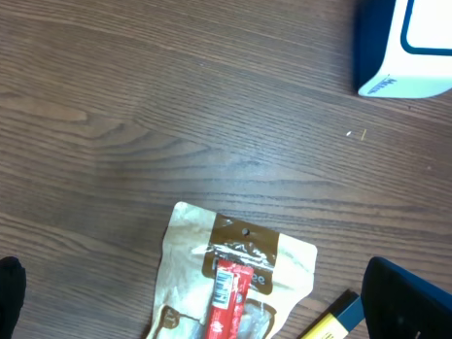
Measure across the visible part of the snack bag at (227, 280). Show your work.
Physical span ≈ 15.1 cm
Edge pixels: (158, 269), (307, 294)
Span in pixels = √((307 − 158)² + (294 − 269)²) = 151 px
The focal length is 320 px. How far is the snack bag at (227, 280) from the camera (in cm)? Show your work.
Distance from the camera = focal length × physical span / span in pixels = 320 × 15.1 / 151 = 32.0 cm
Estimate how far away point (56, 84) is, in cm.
32.9
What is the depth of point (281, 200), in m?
0.331
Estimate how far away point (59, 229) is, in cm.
32.3
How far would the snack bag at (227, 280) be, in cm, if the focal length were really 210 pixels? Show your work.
Distance from the camera = focal length × physical span / span in pixels = 210 × 15.1 / 151 = 21.0 cm
